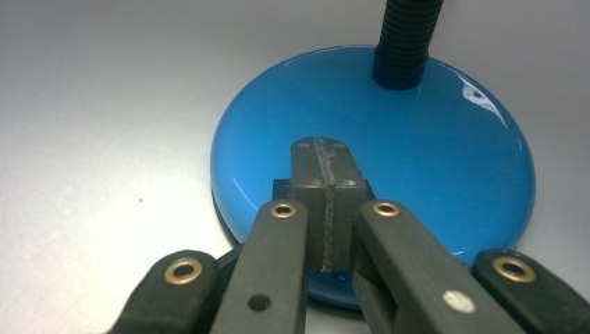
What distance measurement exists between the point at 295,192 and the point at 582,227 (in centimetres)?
13.0

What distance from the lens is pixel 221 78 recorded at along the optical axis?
195 millimetres

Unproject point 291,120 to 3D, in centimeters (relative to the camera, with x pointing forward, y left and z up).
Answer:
(13.4, 0.1, 2.0)

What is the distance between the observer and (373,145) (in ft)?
0.408

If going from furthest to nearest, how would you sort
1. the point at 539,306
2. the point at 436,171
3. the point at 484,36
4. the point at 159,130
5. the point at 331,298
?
the point at 484,36
the point at 159,130
the point at 436,171
the point at 331,298
the point at 539,306

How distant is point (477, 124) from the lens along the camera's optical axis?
0.129 metres

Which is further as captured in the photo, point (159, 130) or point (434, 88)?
point (159, 130)

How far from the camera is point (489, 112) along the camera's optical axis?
133 millimetres

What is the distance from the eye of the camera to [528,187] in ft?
0.377

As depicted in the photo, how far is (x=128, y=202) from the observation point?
5.57 inches

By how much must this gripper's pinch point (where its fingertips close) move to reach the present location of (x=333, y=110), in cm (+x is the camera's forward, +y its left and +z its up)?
(2.4, -0.9, 3.2)

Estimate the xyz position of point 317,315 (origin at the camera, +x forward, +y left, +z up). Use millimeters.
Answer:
(110, -9, -54)

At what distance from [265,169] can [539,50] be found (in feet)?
0.670

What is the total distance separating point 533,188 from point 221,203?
121mm

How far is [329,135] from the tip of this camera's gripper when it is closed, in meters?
0.026

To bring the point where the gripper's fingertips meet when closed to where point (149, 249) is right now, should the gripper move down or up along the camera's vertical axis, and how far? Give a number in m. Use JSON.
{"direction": "down", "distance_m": 0.029}

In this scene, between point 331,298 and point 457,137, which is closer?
point 331,298

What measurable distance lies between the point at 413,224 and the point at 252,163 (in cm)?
7.1

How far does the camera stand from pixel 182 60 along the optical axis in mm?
209

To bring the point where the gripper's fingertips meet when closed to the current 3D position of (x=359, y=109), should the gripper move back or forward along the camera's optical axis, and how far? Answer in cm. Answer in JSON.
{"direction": "forward", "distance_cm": 2.4}

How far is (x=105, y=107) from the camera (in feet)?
0.598

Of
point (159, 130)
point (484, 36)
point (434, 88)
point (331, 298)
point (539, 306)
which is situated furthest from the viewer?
point (484, 36)

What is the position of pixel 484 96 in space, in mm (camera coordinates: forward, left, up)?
(139, -88, 32)

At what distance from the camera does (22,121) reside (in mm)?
177

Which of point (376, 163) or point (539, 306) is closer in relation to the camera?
point (539, 306)

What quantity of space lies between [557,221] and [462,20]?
0.163 m

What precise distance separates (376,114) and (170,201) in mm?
102
